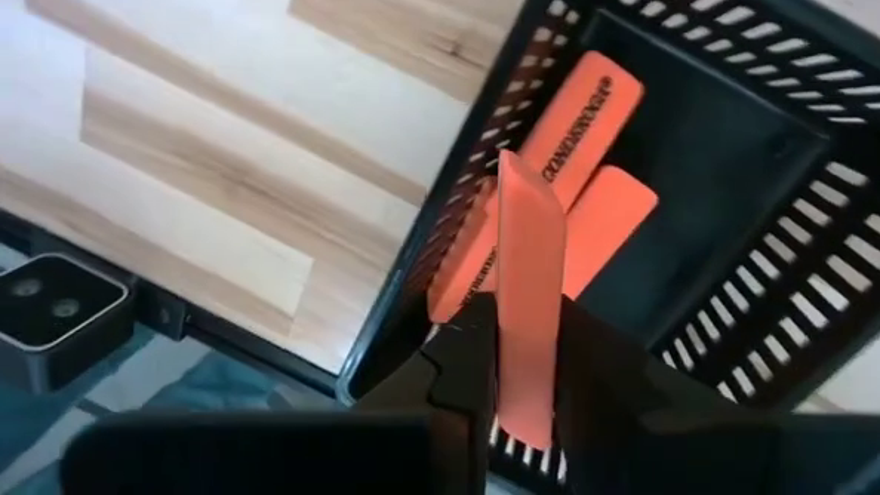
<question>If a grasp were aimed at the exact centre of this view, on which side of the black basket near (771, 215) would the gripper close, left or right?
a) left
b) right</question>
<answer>a) left</answer>
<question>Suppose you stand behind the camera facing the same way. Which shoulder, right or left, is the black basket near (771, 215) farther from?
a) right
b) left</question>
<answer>b) left</answer>
